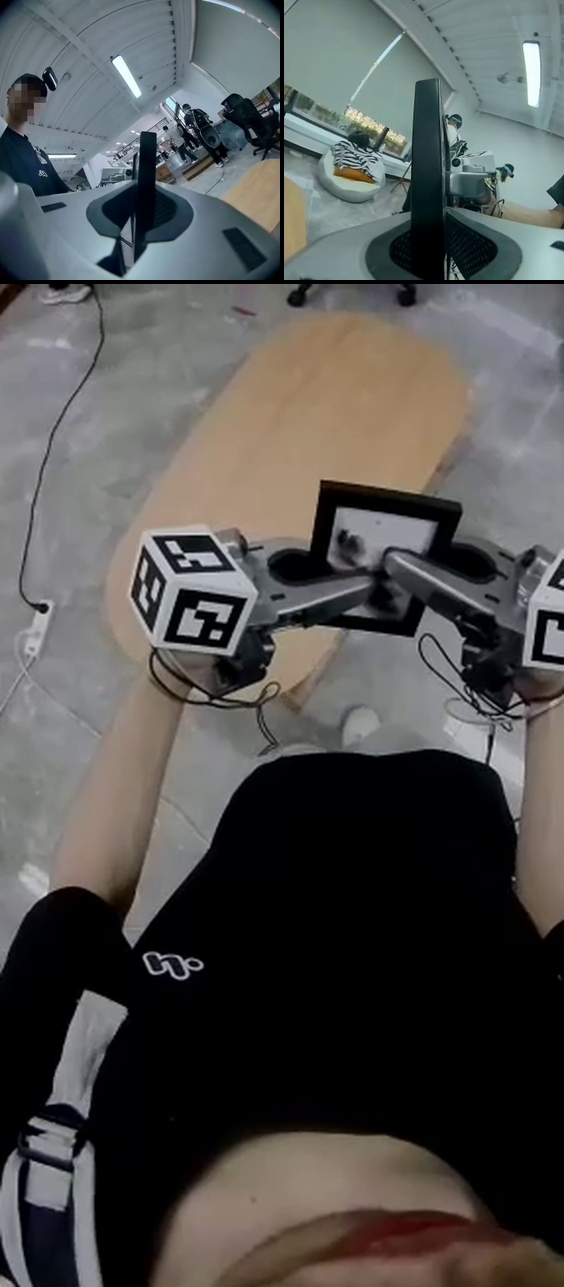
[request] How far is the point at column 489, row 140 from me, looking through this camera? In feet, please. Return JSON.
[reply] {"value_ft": 9.4}
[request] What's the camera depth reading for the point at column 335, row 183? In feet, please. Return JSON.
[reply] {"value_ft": 3.6}
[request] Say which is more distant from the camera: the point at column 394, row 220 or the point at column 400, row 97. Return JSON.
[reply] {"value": "point at column 400, row 97"}
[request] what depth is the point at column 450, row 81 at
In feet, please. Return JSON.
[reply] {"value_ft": 8.5}
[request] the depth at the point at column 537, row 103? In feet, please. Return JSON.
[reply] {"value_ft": 5.0}
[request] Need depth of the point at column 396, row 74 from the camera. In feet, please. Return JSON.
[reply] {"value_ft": 6.6}
